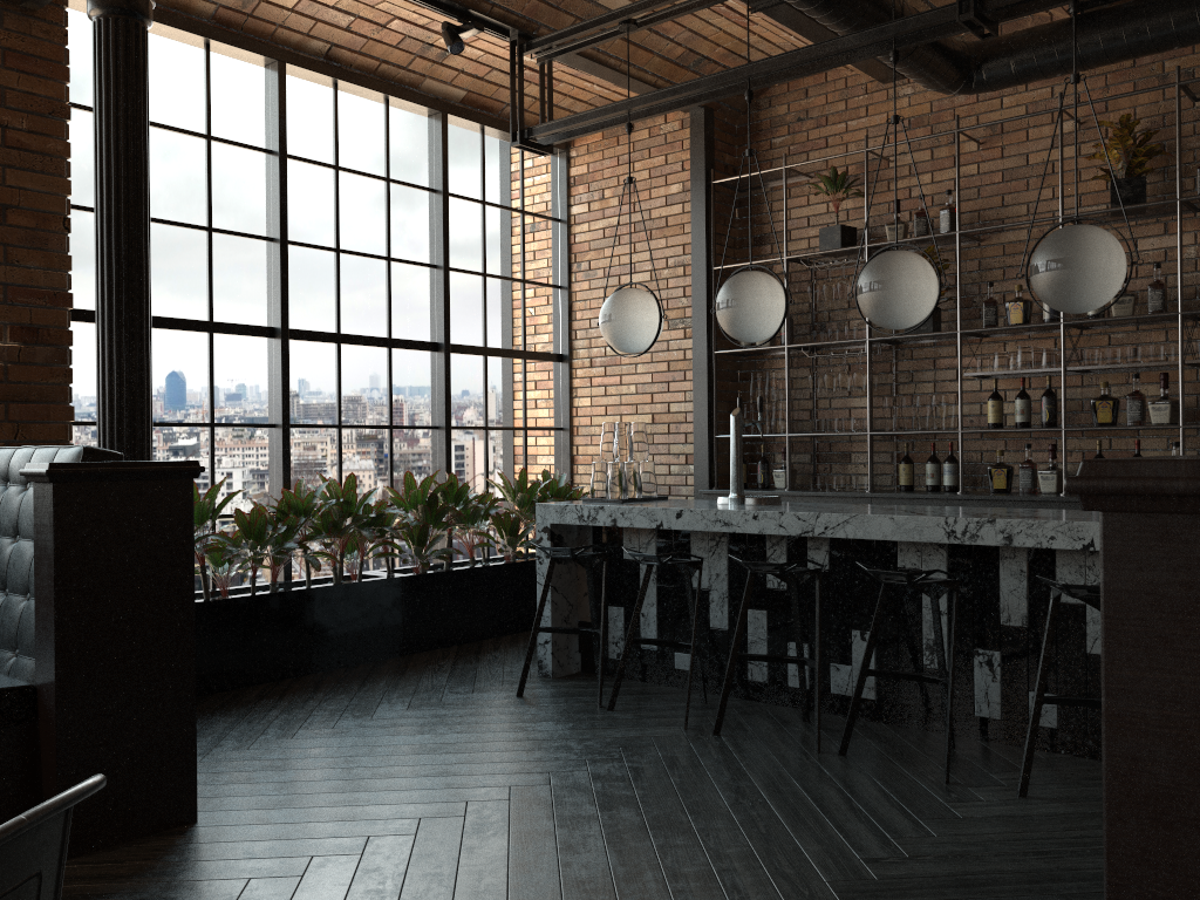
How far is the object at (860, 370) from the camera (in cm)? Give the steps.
Edge pixels: (858, 348), (858, 389)
Real size ≈ 25.9 cm
Size in pixels = 389 - 348 = 41 px
Focal length ≈ 1040 px
Depth = focal length × real size / size in pixels = 1040 × 25.9 / 41 = 657.0 cm
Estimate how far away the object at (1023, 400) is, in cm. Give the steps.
Edge pixels: (1023, 377), (1023, 428)
Real size ≈ 29.0 cm
Size in pixels = 428 - 377 = 51 px
Depth = focal length × real size / size in pixels = 1040 × 29.0 / 51 = 591.4 cm
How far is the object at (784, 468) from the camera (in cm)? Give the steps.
Edge pixels: (787, 447), (783, 490)
Real size ≈ 28.7 cm
Size in pixels = √((787 - 783)² + (490 - 447)²) = 43 px
Depth = focal length × real size / size in pixels = 1040 × 28.7 / 43 = 694.1 cm
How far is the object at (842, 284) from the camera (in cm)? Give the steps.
Edge pixels: (843, 267), (841, 304)
Real size ≈ 23.7 cm
Size in pixels = √((843 - 841)² + (304 - 267)²) = 37 px
Depth = focal length × real size / size in pixels = 1040 × 23.7 / 37 = 666.2 cm
